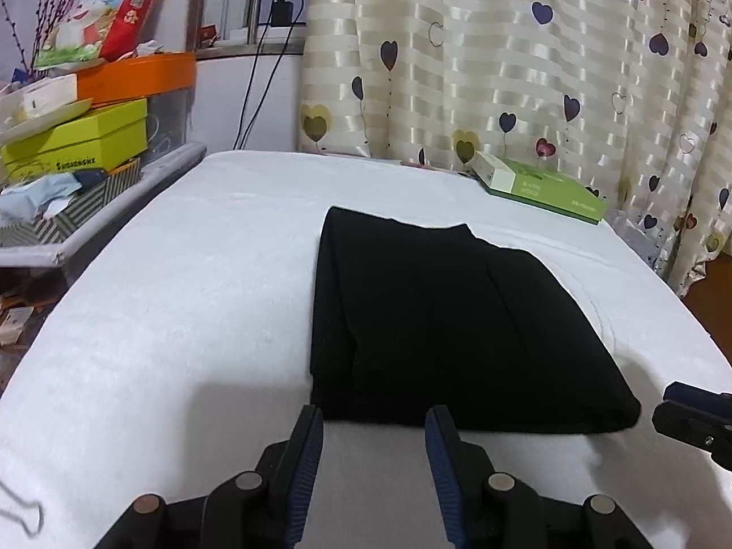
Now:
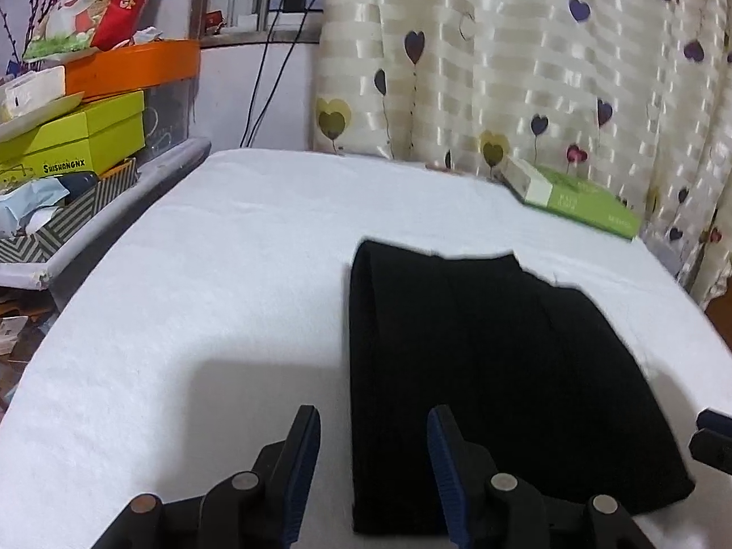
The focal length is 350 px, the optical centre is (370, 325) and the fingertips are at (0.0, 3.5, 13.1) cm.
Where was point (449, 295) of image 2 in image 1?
[400, 253]
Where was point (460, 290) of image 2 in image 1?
[413, 252]
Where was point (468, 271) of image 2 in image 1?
[422, 237]
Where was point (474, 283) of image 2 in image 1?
[427, 247]
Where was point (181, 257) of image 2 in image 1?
[182, 234]
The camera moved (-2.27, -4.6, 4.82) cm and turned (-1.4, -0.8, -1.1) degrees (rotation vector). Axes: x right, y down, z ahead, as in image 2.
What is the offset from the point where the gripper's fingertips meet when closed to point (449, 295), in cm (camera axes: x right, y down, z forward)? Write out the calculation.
In image 1: (400, 253)
Lens distortion: small
Without the rotation = (400, 253) rotated by (1.4, 0.8, 1.1) degrees = (407, 245)
Disparity in y = 245 - 295 = -50 px
Pixels from centre = 245 - 325 = -80 px
Depth = (focal length * move down - pixels from centre * move ahead) / disparity = (350 * (-4.6) - (-80) * 4.82) / (-50) = (-1610 - (-385.6)) / (-50) = -1224.4 / (-50) = 24.5 cm
Right of the camera: about 5.7 cm
Down from the camera: about -2.1 cm
Offset = (right, down, depth) - fingertips = (5.7, -2.1, 24.5) - (0.0, 3.5, 13.1) = (5.7, -5.6, 11.4) cm
Between the fingers? no
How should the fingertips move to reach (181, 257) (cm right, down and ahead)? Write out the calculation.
In image 1: (182, 234)
Lens distortion: too large to triangulate
Depth by eye: about 25.7 cm
Right of the camera: about -15.6 cm
Down from the camera: about -5.6 cm
Offset = (right, down, depth) - fingertips = (-15.6, -5.6, 25.7) - (0.0, 3.5, 13.1) = (-15.6, -9.1, 12.6) cm
Between the fingers? no
